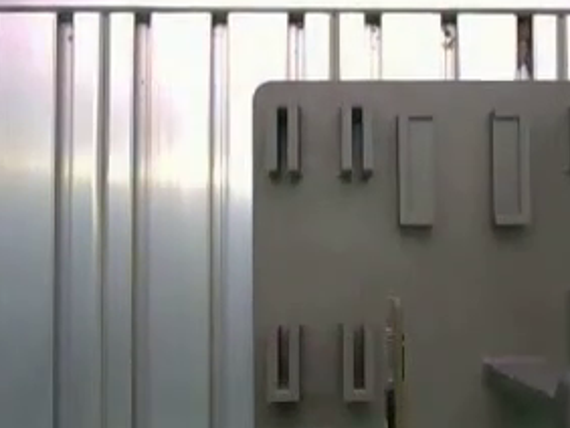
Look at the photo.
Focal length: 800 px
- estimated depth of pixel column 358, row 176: 406 mm
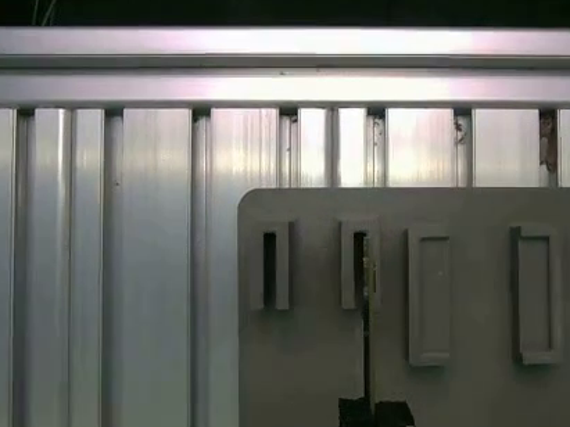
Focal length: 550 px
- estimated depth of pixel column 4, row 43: 260 mm
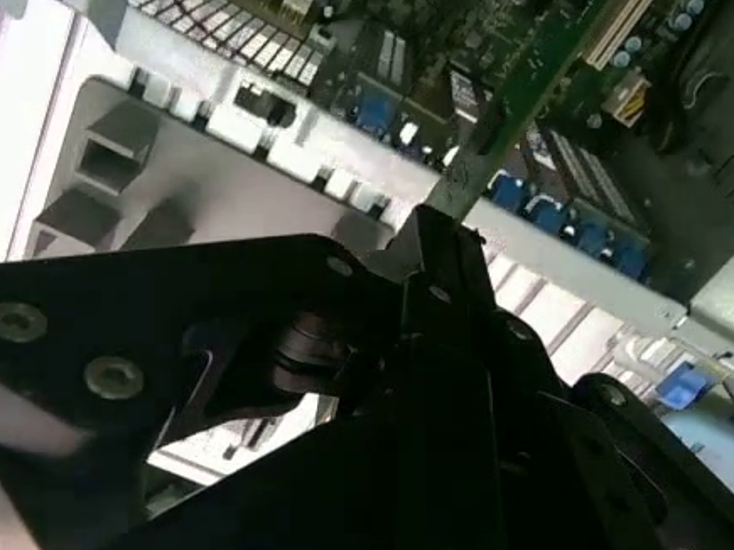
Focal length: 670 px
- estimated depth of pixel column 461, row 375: 96 mm
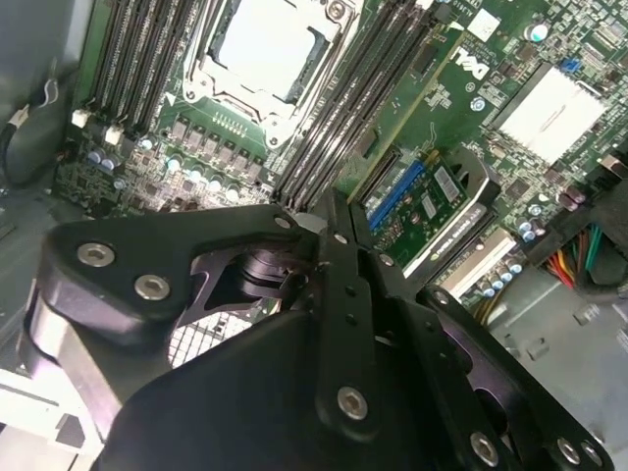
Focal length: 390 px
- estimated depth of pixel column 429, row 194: 219 mm
